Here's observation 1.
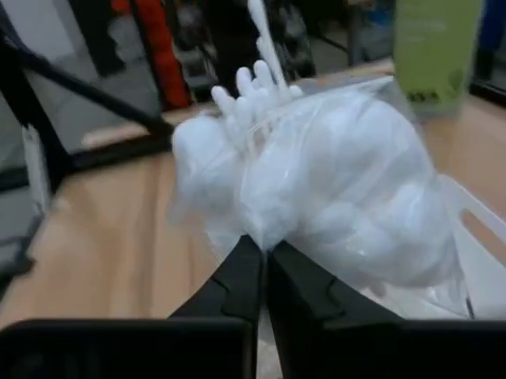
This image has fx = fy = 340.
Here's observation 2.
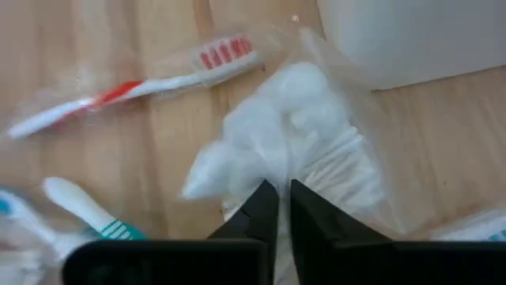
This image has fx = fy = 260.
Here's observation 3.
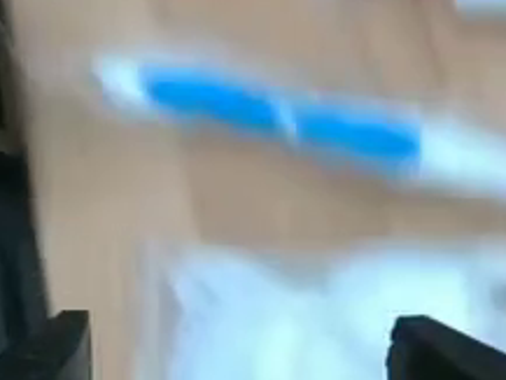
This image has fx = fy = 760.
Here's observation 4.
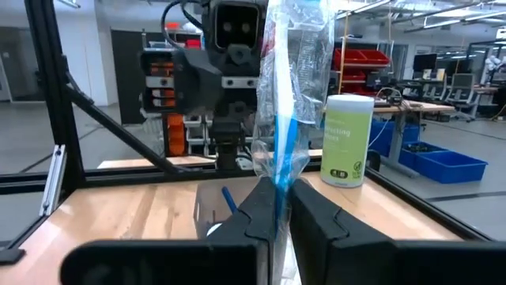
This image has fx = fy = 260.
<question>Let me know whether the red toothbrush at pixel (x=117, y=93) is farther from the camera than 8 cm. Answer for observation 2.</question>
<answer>Yes</answer>
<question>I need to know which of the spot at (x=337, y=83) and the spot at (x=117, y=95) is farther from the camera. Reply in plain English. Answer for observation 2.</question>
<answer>That would be the spot at (x=117, y=95).</answer>
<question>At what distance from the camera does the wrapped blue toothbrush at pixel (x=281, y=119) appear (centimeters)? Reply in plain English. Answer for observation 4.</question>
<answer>10 cm from the camera.</answer>
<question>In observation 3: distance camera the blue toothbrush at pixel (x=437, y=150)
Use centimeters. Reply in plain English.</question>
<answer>17 cm or so.</answer>
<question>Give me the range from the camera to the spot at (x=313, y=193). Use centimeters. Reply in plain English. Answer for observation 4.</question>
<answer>Depth: 9 cm.</answer>
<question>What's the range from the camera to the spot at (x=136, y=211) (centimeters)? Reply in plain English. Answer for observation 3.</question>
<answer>Depth: 20 cm.</answer>
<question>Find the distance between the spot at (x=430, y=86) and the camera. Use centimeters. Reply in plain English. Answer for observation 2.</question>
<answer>Roughly 13 cm from the viewpoint.</answer>
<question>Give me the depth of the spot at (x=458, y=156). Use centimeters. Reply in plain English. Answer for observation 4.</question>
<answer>Depth: 286 cm.</answer>
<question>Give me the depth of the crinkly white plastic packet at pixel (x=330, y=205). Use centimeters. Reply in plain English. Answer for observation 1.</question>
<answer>12 cm.</answer>
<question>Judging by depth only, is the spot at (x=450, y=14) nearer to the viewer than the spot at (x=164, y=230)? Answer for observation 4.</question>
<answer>No</answer>
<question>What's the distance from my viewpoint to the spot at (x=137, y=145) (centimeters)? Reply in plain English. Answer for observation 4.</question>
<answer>About 59 cm.</answer>
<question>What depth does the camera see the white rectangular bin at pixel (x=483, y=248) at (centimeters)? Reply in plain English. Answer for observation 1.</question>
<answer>I'd estimate 31 cm.</answer>
